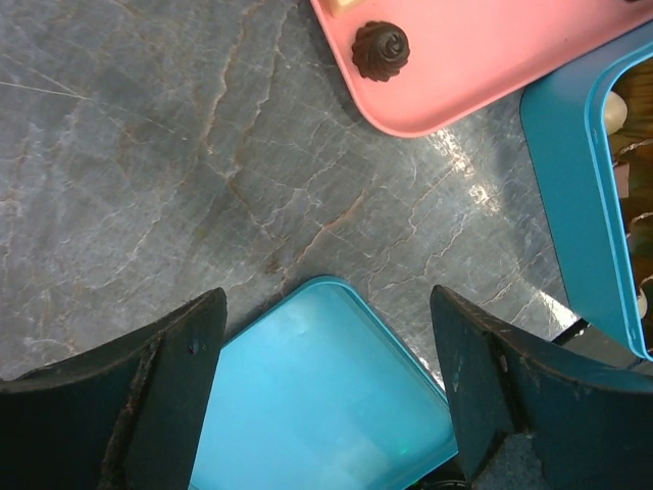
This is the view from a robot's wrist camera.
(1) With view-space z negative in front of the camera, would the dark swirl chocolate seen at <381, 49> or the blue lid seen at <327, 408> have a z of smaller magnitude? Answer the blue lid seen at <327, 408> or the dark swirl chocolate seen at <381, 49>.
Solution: The dark swirl chocolate.
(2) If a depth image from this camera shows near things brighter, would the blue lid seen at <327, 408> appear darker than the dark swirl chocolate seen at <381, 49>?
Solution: Yes.
